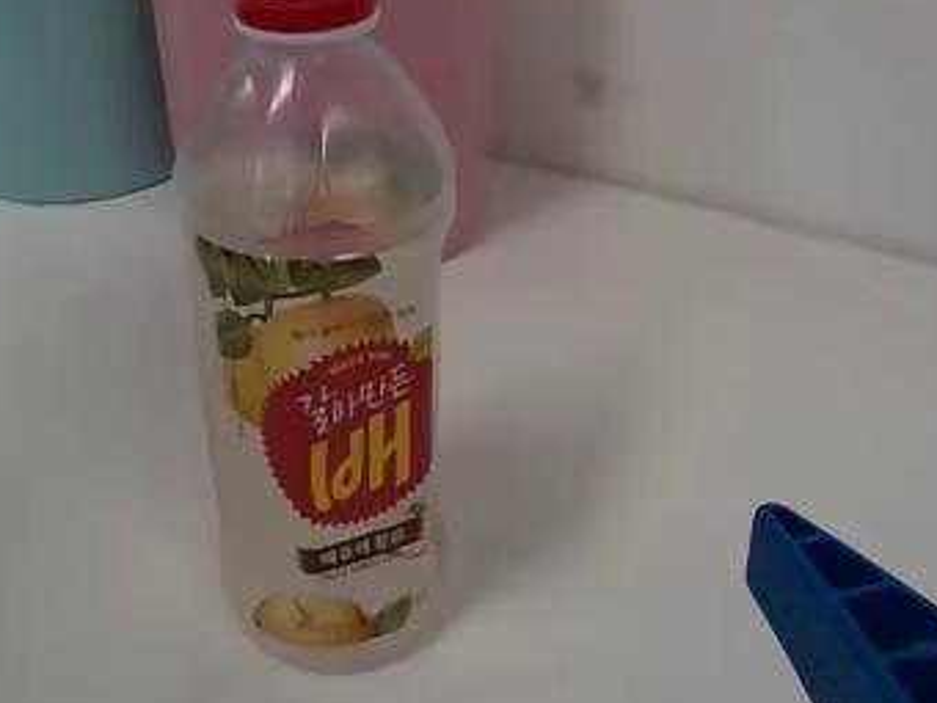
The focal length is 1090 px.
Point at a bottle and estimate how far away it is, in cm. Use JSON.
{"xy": [318, 208], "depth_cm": 24.0}
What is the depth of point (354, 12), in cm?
23.4
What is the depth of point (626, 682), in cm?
30.6
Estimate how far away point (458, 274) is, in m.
0.491
